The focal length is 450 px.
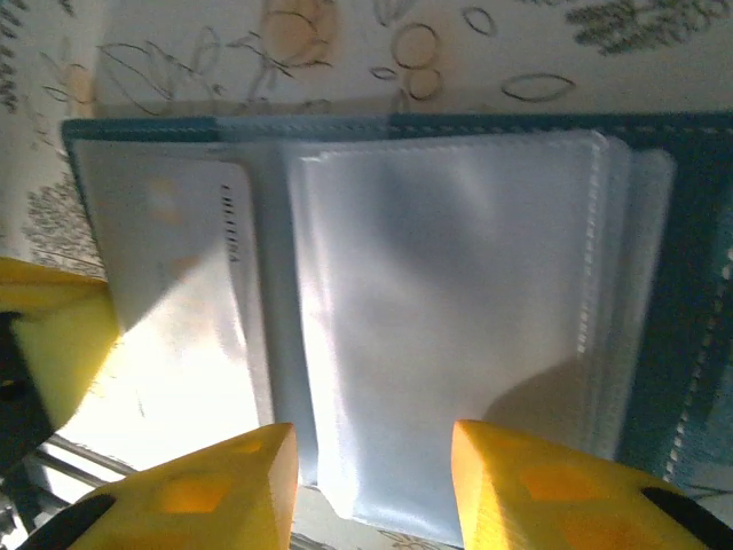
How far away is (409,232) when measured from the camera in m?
0.09

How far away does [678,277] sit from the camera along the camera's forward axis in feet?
0.24

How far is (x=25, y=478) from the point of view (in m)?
0.24

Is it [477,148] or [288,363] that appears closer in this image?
[477,148]

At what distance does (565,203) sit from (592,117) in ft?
0.05

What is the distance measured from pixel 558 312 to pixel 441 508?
5.9 centimetres

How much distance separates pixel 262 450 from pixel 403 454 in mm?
42

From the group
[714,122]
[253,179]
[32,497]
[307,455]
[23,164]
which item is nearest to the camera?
[714,122]

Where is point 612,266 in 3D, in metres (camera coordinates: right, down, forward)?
(0.042, -0.001, 0.077)

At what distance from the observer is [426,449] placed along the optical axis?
10.5 centimetres

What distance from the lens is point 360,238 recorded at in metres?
0.09

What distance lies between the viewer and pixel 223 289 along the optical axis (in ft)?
0.36

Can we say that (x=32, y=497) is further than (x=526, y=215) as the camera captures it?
Yes

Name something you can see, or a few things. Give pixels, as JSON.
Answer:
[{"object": "clear plastic sleeves", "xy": [447, 298]}]

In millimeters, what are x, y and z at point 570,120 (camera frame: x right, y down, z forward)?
(34, -26, 74)

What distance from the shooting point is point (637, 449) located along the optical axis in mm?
88

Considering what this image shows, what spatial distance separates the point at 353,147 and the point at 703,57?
5.8cm

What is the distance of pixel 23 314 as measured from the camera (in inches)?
4.27
